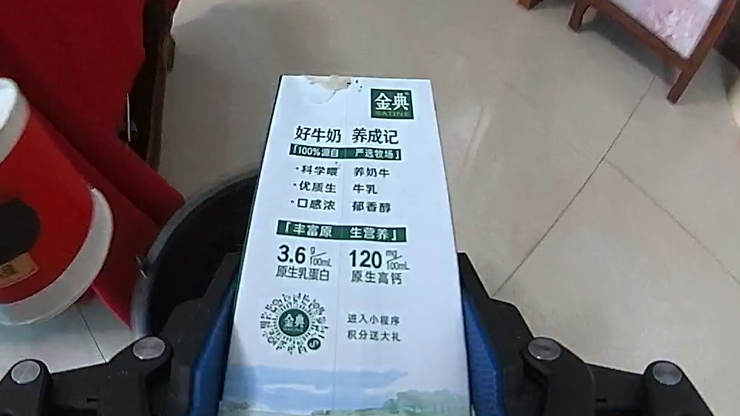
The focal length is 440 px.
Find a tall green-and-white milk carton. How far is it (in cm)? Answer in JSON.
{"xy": [346, 266], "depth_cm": 10.1}
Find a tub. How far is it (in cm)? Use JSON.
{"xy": [45, 183], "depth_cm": 12.4}
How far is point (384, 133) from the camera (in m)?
0.129
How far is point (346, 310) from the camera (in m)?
0.094
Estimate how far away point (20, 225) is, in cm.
11.1
